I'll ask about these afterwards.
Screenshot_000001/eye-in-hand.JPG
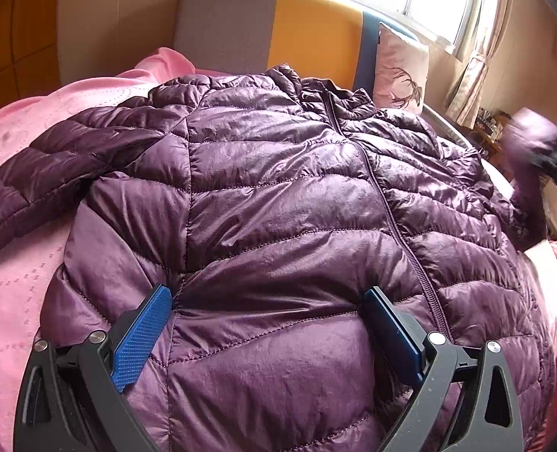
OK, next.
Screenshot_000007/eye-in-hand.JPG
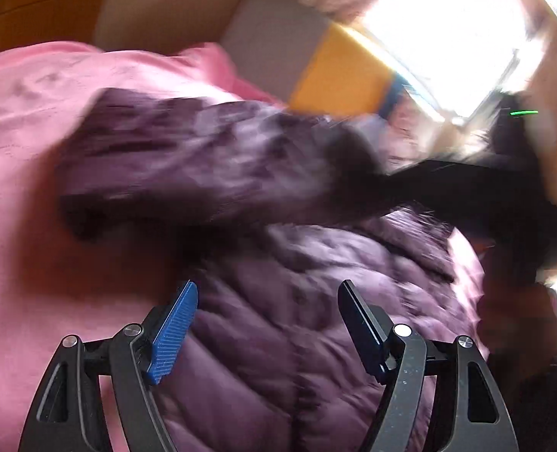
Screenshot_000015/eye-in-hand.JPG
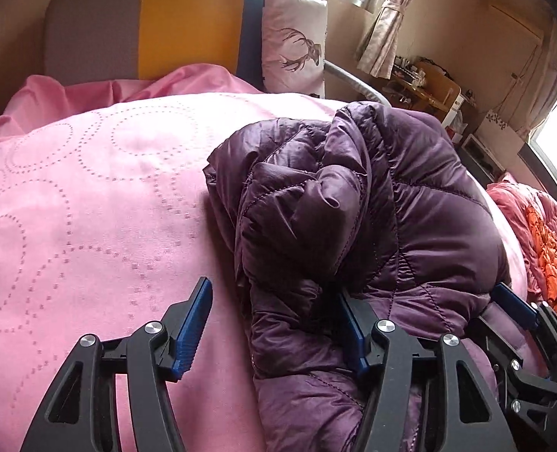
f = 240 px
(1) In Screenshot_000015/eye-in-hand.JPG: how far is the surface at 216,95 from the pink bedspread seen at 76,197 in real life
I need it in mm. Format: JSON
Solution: {"value_mm": 252}
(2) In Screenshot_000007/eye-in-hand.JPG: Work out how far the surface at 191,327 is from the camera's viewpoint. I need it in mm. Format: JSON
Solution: {"value_mm": 112}
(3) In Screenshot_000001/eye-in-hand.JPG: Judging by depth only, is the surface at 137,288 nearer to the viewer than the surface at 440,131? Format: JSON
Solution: {"value": true}
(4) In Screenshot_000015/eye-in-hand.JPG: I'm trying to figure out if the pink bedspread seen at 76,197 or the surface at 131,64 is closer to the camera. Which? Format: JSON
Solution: {"value": "pink bedspread seen at 76,197"}
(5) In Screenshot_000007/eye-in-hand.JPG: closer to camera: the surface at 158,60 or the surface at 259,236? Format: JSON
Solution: {"value": "surface at 259,236"}
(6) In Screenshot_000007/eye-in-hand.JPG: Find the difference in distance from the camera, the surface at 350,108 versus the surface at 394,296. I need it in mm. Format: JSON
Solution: {"value_mm": 742}
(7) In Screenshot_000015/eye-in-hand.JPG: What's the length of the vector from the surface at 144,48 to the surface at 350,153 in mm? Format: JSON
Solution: {"value_mm": 868}
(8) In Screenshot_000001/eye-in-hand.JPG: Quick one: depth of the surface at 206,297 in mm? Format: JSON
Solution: {"value_mm": 104}
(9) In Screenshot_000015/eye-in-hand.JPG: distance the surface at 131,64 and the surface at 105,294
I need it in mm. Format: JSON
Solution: {"value_mm": 846}
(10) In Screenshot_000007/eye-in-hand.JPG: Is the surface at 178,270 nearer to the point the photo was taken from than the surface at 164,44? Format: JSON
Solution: {"value": true}
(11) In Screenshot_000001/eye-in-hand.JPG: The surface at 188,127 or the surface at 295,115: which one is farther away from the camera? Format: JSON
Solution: {"value": "surface at 295,115"}
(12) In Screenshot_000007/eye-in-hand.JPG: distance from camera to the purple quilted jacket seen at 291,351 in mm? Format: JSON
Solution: {"value_mm": 131}
